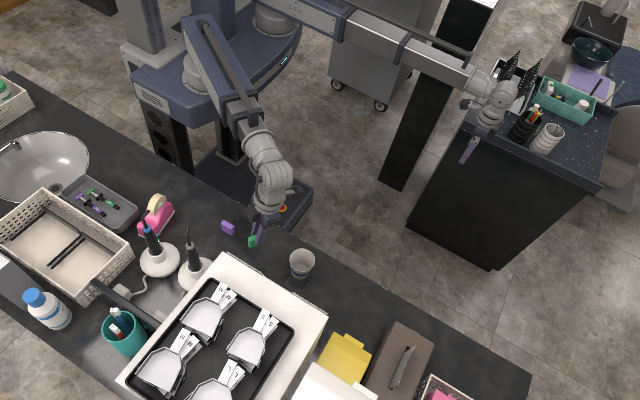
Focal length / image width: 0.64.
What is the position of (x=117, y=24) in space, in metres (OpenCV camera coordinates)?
(-1.432, -1.241, 2.953)

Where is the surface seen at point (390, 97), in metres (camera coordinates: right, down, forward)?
(0.444, -0.645, 2.627)

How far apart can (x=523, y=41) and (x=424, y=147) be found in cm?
204.9

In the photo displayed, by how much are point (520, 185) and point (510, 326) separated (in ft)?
2.582

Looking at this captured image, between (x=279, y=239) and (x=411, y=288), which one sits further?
(x=411, y=288)

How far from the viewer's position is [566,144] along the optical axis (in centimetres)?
167.1

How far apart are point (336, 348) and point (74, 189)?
2.875ft

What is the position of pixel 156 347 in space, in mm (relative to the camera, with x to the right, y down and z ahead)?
(-304, 275, 777)

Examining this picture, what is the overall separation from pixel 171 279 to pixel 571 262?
2171 mm

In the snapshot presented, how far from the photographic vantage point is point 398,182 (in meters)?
2.389

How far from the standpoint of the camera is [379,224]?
2.300 m

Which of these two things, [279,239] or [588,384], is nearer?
[279,239]

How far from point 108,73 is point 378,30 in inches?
85.04

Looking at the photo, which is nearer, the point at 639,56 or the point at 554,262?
the point at 554,262

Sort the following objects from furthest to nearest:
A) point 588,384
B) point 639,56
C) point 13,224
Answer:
point 639,56, point 588,384, point 13,224

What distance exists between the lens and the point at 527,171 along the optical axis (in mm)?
1635

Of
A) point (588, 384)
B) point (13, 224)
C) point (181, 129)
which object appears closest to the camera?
point (13, 224)

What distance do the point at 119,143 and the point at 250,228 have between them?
1.709ft

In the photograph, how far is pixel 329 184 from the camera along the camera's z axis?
7.903 ft

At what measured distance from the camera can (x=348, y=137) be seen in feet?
8.638

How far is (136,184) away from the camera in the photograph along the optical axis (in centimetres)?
125.5

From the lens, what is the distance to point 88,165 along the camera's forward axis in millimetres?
1270

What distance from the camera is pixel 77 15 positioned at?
116.22 inches
